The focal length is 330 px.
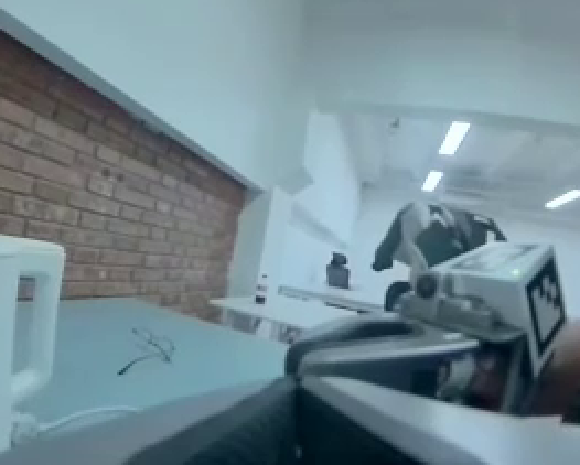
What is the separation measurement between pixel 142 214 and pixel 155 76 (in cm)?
54.5

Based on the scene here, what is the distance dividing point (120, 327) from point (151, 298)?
568 mm

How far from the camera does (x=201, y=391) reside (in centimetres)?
58.5

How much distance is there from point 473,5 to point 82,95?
8.536ft

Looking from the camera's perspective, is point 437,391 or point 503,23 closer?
point 437,391

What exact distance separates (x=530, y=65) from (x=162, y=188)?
2432mm

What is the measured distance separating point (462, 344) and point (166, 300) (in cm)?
151.3

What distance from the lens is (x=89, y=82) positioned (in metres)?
0.827

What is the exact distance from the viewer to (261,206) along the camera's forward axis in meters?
2.135

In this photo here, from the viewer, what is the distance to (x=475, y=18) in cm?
195.9

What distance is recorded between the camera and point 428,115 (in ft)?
6.877

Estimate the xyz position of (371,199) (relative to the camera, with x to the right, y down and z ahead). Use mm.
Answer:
(1522, -611, 6073)

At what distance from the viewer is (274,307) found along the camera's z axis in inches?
69.48

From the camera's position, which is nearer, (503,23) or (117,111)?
(117,111)

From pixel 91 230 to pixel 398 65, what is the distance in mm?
2105

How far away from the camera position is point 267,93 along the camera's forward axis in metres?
1.914

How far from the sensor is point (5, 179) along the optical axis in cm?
69.6

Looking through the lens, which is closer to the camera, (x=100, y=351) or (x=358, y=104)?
(x=100, y=351)

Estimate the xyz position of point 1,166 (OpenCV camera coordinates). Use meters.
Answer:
(-0.745, -0.164, 0.677)

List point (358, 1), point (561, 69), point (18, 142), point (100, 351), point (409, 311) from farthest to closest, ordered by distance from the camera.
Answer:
point (358, 1)
point (561, 69)
point (18, 142)
point (100, 351)
point (409, 311)

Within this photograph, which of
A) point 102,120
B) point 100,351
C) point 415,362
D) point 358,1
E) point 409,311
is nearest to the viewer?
point 415,362

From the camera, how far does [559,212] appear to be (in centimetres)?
515.7

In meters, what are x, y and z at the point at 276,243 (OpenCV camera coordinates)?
(-0.091, 0.077, 2.293)
